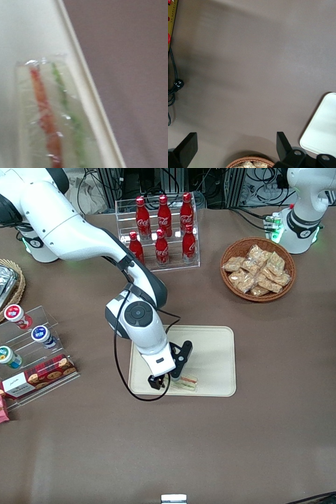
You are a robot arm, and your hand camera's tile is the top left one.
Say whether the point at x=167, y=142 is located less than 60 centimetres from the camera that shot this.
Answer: yes
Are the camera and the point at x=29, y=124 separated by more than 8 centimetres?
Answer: yes
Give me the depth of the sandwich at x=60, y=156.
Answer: roughly 18.7 centimetres
